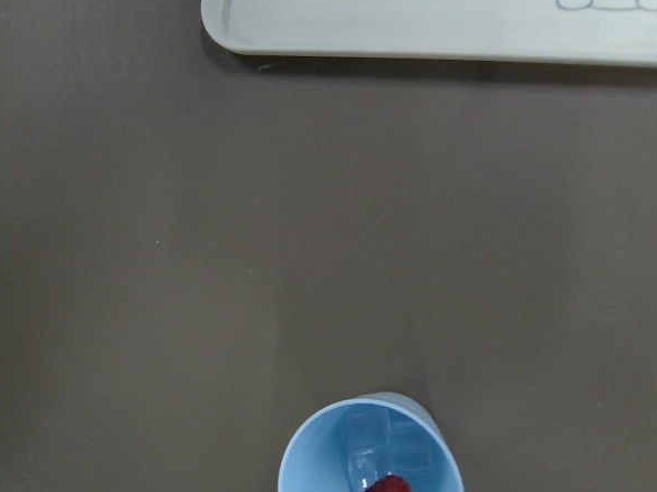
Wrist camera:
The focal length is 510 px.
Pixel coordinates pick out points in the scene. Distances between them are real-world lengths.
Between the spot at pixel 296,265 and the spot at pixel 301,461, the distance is eleven centimetres.
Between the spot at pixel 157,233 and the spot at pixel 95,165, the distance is seven centimetres.
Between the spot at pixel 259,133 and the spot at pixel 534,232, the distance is seventeen centimetres.
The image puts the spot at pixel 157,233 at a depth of thirty-three centimetres.
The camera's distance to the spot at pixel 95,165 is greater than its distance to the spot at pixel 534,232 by six centimetres.
